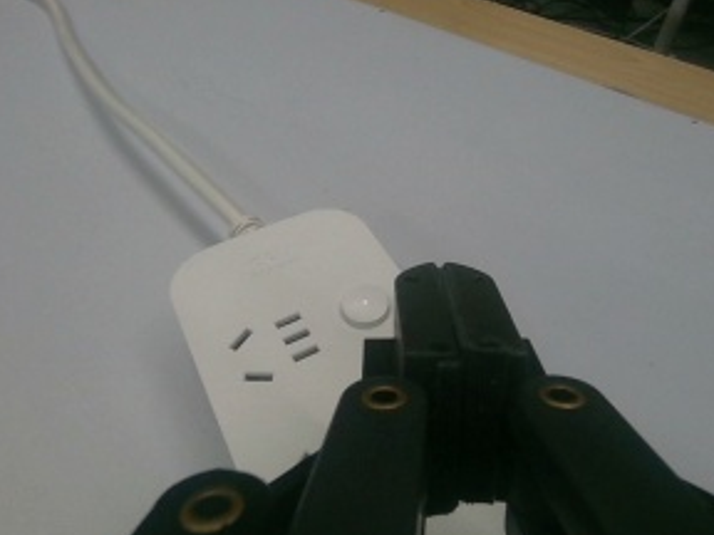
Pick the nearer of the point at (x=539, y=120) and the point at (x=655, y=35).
the point at (x=539, y=120)
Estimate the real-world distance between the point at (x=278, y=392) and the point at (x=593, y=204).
roughly 6.5 inches
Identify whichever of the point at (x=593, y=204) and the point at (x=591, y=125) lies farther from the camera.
the point at (x=591, y=125)
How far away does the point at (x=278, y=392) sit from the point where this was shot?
roughly 5.7 inches
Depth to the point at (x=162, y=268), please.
roughly 8.3 inches
